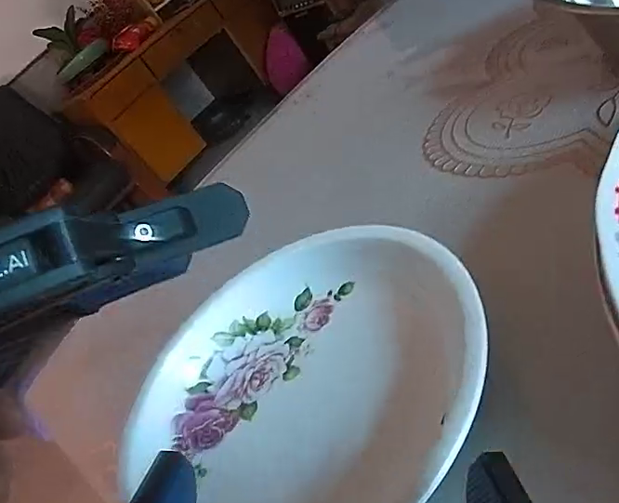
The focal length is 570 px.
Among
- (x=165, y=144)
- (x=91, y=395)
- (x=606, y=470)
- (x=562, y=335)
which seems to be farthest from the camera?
(x=165, y=144)

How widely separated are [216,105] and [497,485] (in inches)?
130.67

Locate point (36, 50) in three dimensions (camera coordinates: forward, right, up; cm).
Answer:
(268.8, -145.4, 110.2)

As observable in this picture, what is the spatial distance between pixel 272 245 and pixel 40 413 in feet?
0.64

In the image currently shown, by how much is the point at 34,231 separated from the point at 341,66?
40.9 centimetres

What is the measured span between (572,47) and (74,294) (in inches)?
12.30

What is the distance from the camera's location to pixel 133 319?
0.35m

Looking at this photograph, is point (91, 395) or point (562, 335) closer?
point (562, 335)

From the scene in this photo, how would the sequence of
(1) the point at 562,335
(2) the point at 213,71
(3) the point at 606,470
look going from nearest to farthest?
(3) the point at 606,470 < (1) the point at 562,335 < (2) the point at 213,71

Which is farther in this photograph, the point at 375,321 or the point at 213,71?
the point at 213,71

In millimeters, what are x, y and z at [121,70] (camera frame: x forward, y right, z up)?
(2548, -898, 881)

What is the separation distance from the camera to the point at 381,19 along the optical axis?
548 millimetres

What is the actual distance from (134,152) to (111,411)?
2521 mm

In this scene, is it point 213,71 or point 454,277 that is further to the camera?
point 213,71

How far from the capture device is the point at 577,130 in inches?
9.87

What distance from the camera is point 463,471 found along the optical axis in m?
0.16

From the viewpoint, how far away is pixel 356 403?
0.645 feet

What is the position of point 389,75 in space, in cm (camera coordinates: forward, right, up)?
(42.0, 6.0, 13.5)

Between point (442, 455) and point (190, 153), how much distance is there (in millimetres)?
2862

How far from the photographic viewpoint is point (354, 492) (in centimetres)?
17.0

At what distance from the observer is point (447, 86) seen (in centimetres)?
35.7

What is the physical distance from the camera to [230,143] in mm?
2947

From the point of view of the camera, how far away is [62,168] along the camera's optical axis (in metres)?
2.59
